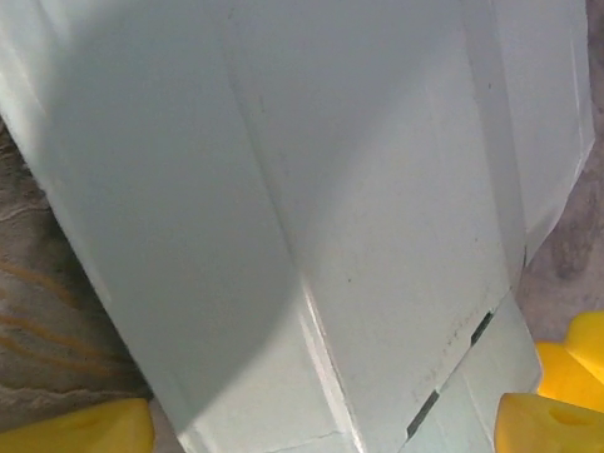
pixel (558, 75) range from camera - 25.0 cm
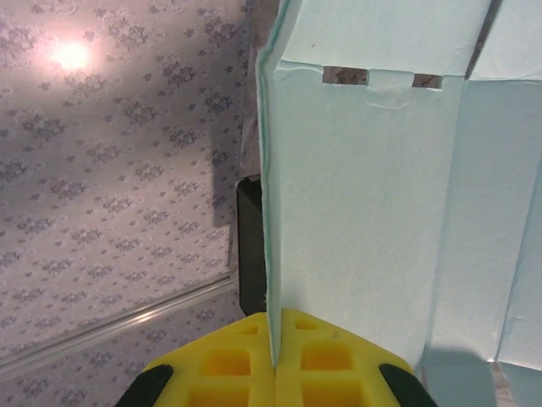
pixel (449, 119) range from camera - 13.4 cm
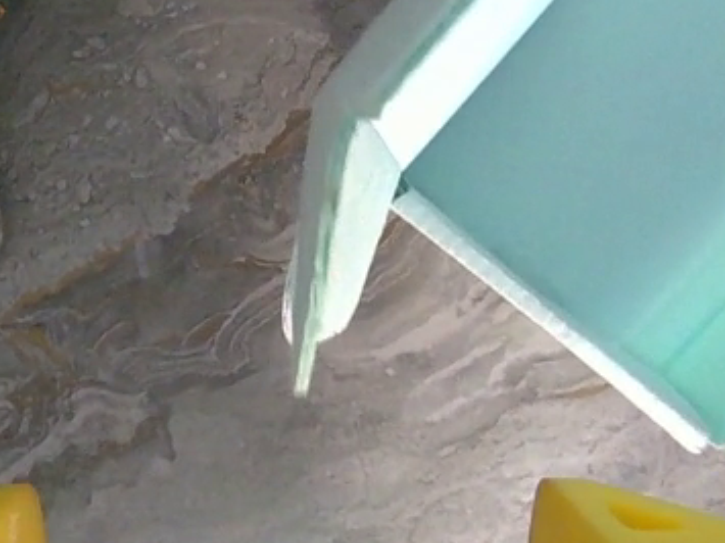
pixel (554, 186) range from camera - 23.9 cm
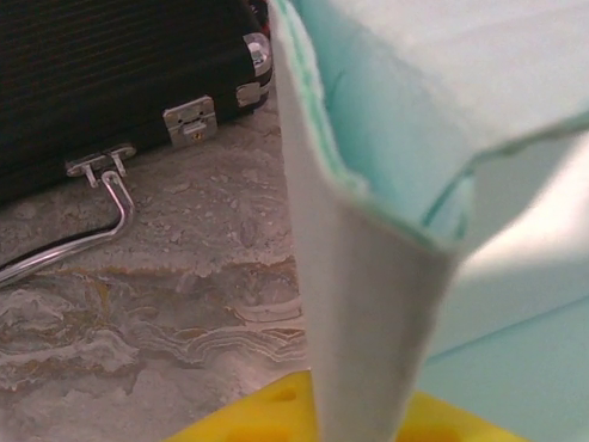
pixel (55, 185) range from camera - 27.7 cm
